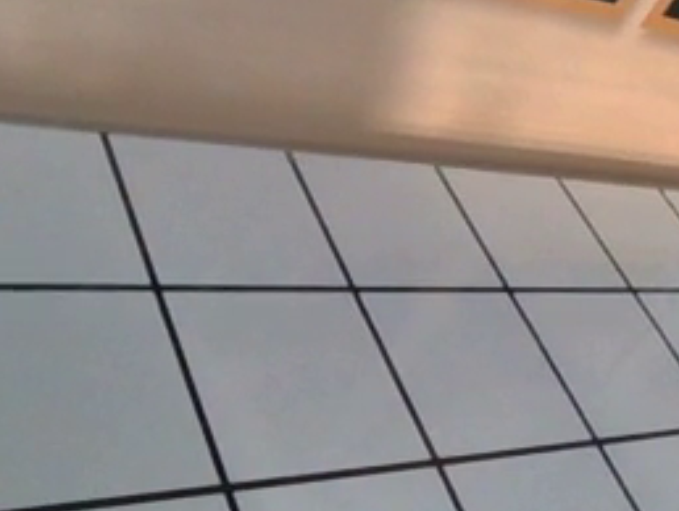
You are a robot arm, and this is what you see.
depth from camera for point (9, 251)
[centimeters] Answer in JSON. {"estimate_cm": 43.4}
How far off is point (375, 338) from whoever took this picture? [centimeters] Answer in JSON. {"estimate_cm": 48.9}
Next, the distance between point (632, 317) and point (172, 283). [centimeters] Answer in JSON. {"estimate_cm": 27.7}
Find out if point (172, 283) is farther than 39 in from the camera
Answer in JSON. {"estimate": false}
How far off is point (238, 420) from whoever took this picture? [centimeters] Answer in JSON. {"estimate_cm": 42.0}
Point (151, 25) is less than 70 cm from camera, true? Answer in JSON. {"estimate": true}
